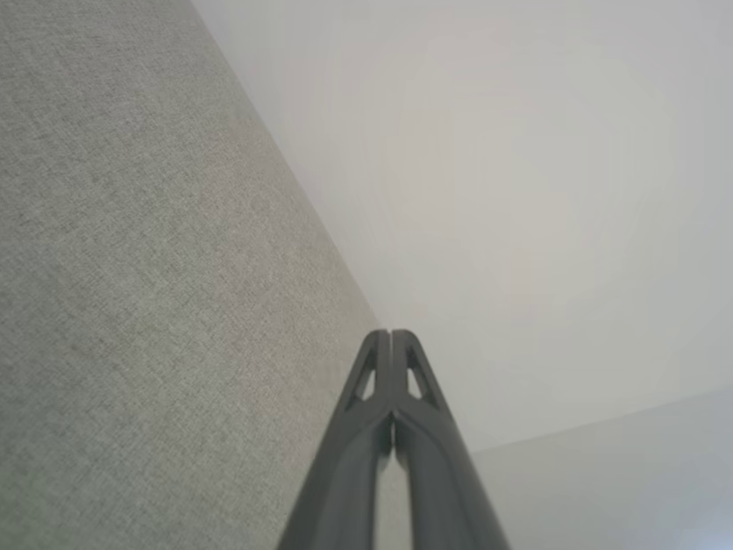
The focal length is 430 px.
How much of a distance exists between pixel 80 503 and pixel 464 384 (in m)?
0.71

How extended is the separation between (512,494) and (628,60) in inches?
34.11

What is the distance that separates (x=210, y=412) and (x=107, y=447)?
51 millimetres

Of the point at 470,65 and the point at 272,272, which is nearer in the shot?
the point at 272,272

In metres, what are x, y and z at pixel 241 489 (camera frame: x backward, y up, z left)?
(-0.207, -0.104, 0.060)

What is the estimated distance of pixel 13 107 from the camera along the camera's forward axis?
183 mm

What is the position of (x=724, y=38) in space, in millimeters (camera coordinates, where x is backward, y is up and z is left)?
(-452, 271, -407)

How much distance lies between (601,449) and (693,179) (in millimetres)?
568

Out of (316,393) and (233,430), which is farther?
(316,393)

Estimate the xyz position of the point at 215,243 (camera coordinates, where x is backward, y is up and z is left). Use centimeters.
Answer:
(-26.0, 1.9, 8.7)

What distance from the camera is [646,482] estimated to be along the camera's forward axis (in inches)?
33.68

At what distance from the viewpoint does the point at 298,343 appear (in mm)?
298

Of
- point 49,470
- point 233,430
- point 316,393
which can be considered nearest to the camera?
point 49,470

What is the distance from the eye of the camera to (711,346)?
0.68m

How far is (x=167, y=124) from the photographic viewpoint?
26.7 cm

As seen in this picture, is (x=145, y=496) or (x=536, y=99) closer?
(x=145, y=496)

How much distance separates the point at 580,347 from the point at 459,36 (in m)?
0.53

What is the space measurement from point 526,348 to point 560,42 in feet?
1.54

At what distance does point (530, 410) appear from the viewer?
0.80 meters

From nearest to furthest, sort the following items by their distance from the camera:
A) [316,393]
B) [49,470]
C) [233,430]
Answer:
[49,470], [233,430], [316,393]

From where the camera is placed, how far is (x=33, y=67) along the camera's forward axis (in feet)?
0.65

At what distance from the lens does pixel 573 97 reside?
0.53 m

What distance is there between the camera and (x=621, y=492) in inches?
34.35
